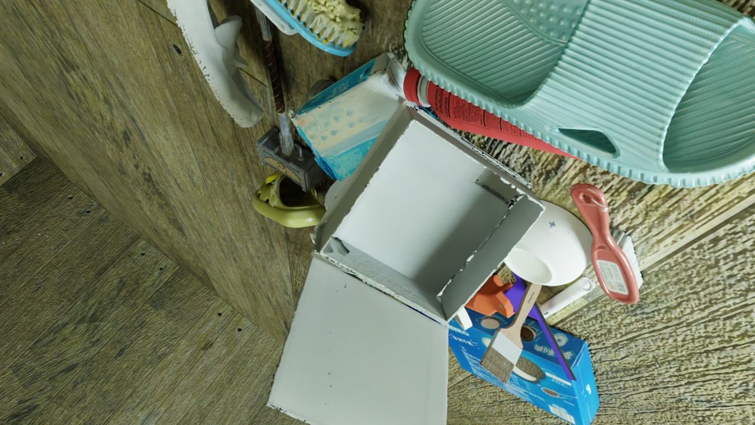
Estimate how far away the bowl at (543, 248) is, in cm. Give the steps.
Opposite edges: (574, 215), (531, 282)
Actual size ≈ 8.6 cm
Size in pixels = √((574 − 531)² + (282 − 215)²) = 80 px
Focal length ≈ 540 px
Distance = focal length × actual size ÷ size in pixels = 540 × 8.6 ÷ 80 = 58.0 cm
